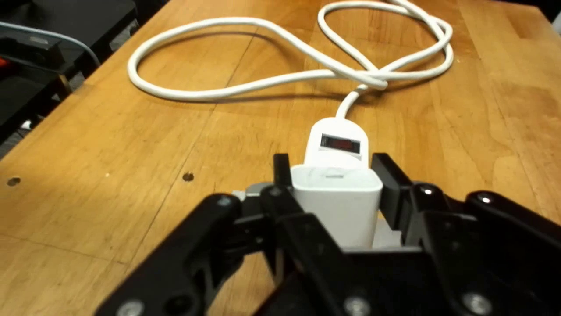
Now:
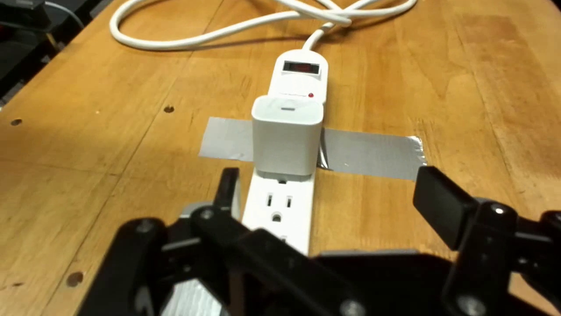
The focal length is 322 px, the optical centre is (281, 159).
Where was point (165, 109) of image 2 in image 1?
[183, 177]
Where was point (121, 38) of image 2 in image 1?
[139, 83]
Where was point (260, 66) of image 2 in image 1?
[289, 129]
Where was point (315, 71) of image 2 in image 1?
[356, 150]
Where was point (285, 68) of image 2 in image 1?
[322, 144]
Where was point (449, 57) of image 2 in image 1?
[491, 133]
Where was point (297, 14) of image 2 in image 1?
[332, 73]
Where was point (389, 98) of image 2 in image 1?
[431, 180]
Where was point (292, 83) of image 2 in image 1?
[331, 160]
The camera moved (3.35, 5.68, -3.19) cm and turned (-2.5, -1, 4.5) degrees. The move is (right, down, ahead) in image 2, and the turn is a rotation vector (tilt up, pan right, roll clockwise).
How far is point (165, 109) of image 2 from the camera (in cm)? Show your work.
In image 1: (183, 177)
Lens distortion: small
Without the rotation = (183, 177) rotated by (2.5, 1, -4.5) degrees = (190, 170)
Shift in y = 170 - 109 = 61 px
Pixels from centre = 170 - 159 = 11 px
Depth = (focal length * move down - pixels from centre * move ahead) / shift = (322 * 5.68 - 11 * (-3.19)) / 61 = (1828.96 - (-35.09)) / 61 = 1864.05 / 61 = 30.6 cm
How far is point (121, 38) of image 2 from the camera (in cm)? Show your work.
In image 1: (139, 83)
Lens distortion: small
Without the rotation = (139, 83) rotated by (2.5, 1, -4.5) degrees = (138, 80)
Shift in y = 80 - 38 = 42 px
Pixels from centre = 80 - 159 = -79 px
Depth = (focal length * move down - pixels from centre * move ahead) / shift = (322 * 5.68 - (-79) * (-3.19)) / 42 = (1828.96 - 252.01) / 42 = 1576.95 / 42 = 37.5 cm
